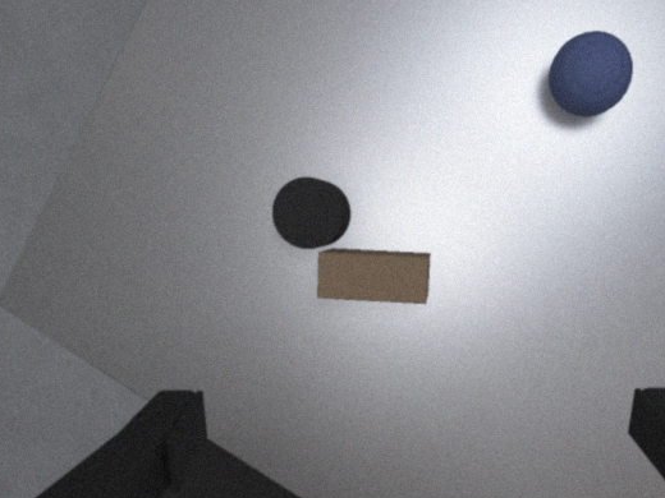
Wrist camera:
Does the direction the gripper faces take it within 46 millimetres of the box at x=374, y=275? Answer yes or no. yes
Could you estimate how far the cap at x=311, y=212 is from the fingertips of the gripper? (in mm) about 224 millimetres
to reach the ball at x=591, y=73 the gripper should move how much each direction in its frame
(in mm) 100 millimetres right; 77 millimetres up; 202 millimetres forward
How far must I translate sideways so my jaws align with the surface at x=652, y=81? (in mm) 148 millimetres right
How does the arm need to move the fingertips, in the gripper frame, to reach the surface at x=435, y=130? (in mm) 27 millimetres right; 48 millimetres up; 249 millimetres forward
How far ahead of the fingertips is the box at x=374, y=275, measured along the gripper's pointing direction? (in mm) about 196 millimetres
